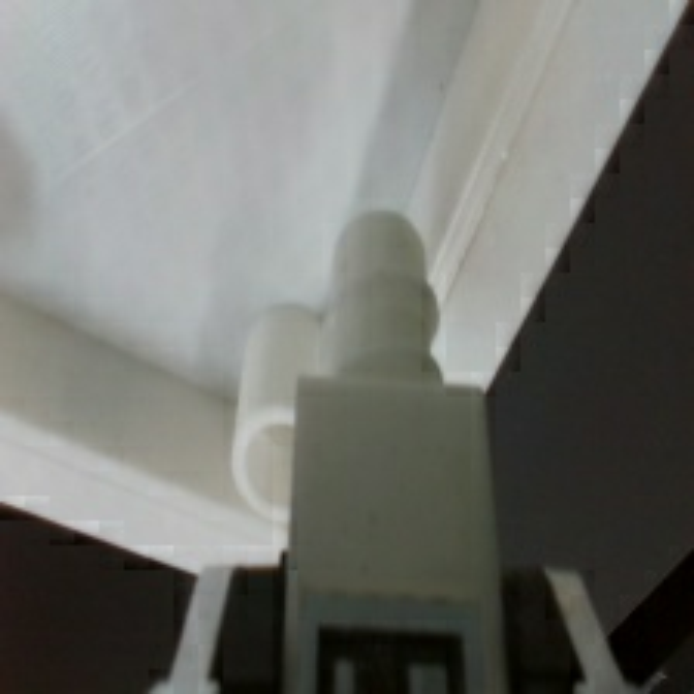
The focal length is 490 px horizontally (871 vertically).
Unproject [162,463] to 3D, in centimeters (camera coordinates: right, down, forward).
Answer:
(-6.2, 2.3, 16.1)

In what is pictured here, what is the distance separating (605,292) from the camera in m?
0.168

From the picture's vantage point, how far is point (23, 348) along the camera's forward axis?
15.6cm

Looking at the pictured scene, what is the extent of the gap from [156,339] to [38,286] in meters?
0.037

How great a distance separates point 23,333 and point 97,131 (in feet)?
0.164

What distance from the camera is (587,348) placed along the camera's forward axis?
179mm

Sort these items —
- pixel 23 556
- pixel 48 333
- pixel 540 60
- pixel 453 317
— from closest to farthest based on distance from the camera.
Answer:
1. pixel 540 60
2. pixel 453 317
3. pixel 48 333
4. pixel 23 556

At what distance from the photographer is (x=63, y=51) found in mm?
129

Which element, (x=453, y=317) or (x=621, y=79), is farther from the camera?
(x=453, y=317)

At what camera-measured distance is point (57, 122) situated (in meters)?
0.137

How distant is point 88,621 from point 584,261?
0.246 m

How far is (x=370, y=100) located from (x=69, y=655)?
0.786 ft

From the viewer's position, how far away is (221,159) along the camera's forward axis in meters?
0.143

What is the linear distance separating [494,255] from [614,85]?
33 mm

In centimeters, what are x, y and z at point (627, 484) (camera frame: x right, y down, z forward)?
(11.8, 3.5, 21.1)

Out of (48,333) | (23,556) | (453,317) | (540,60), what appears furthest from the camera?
(23,556)

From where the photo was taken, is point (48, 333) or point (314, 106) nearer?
point (314, 106)

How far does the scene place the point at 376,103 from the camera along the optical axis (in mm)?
137

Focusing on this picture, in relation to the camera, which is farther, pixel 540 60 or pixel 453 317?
pixel 453 317

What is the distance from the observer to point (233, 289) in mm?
161

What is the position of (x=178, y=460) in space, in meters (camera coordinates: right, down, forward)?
(-0.058, 0.022, 0.163)

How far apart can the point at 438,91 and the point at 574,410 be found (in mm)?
100

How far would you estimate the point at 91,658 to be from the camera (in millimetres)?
264
